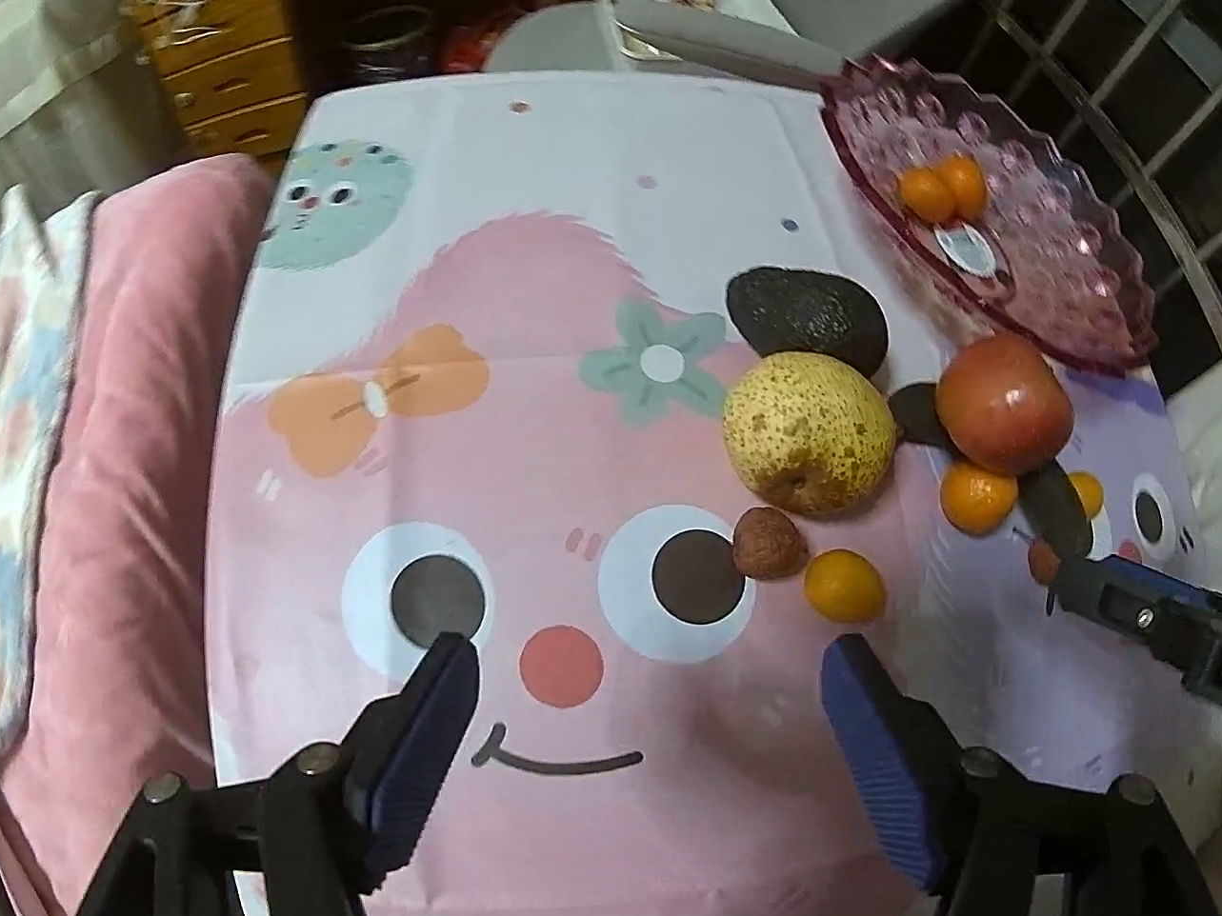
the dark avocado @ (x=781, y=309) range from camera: 0.250 m
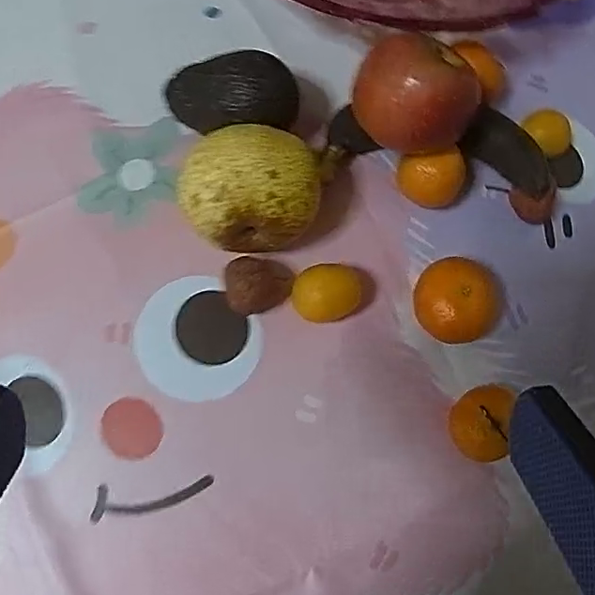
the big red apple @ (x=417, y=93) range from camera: 0.265 m
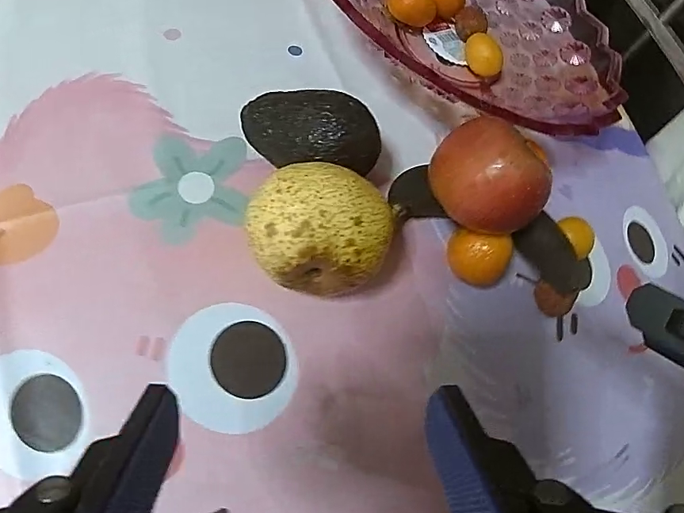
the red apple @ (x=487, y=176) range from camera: 0.226 m
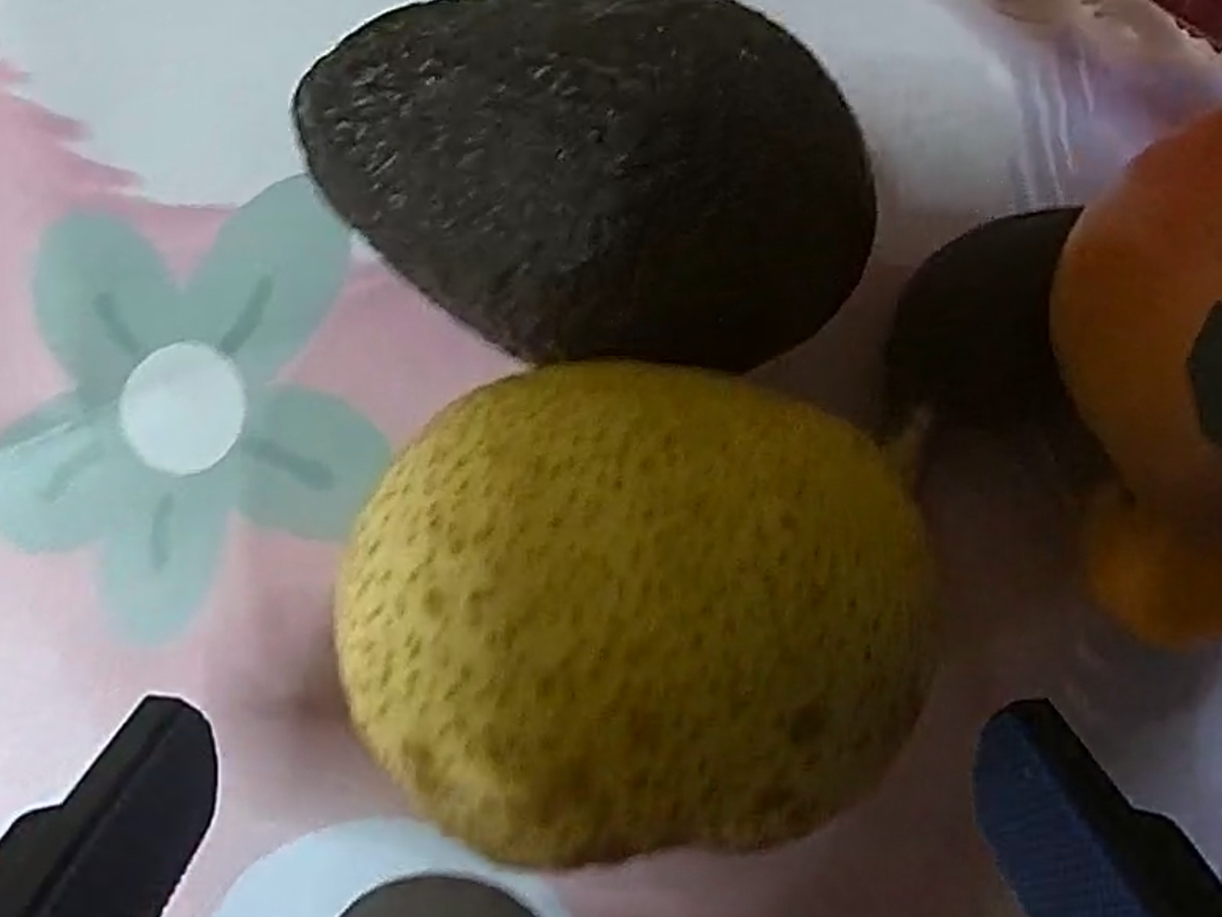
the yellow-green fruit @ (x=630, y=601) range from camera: 0.089 m
